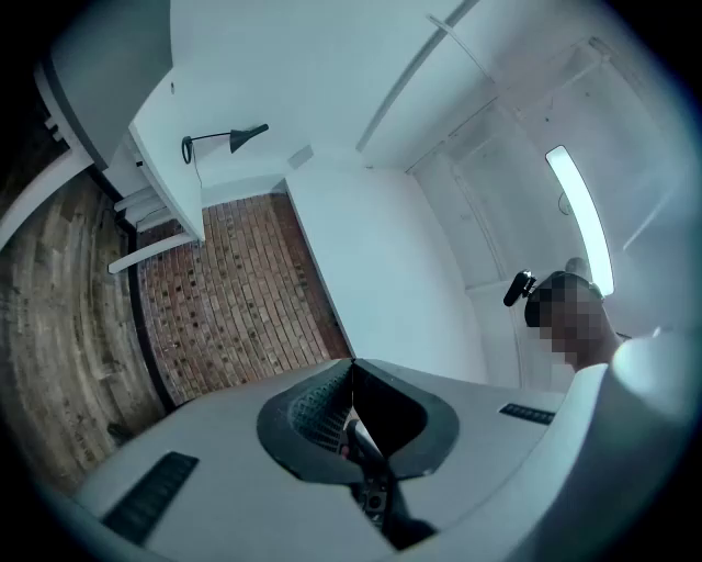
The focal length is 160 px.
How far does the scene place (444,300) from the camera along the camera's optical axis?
1.539 meters

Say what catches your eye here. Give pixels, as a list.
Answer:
- lamp (241, 137)

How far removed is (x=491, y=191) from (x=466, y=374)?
1.985m

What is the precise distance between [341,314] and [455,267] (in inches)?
59.11

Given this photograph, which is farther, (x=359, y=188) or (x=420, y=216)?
(x=420, y=216)

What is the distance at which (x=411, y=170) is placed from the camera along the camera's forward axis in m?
1.731

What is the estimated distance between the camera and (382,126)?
3.369ft

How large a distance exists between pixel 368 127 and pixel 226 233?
4.477 feet

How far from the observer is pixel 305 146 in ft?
3.450

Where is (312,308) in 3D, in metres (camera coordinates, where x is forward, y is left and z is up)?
(1.125, 0.260, -0.209)

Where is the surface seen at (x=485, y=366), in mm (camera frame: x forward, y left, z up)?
(1680, -1807, -1159)

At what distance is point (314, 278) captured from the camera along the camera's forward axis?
3.885 feet

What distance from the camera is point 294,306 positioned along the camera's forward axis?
3.546 ft

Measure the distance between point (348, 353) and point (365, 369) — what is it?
117.6 centimetres

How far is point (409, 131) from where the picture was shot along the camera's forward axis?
1.135m

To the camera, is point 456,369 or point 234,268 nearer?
point 234,268

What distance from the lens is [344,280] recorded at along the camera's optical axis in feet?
3.741

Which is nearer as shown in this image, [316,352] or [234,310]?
[234,310]
